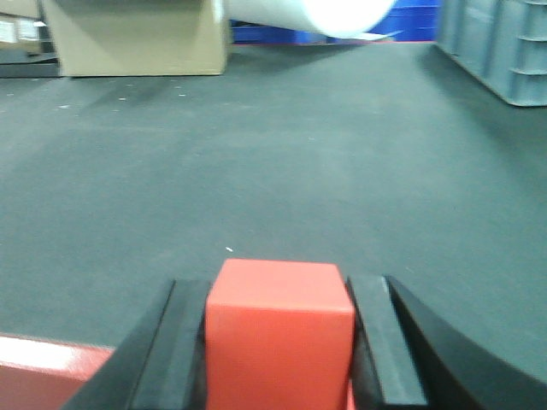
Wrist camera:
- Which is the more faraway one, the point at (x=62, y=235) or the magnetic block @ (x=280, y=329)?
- the point at (x=62, y=235)
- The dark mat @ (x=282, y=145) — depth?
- 77.4 centimeters
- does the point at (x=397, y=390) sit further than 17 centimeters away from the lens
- no
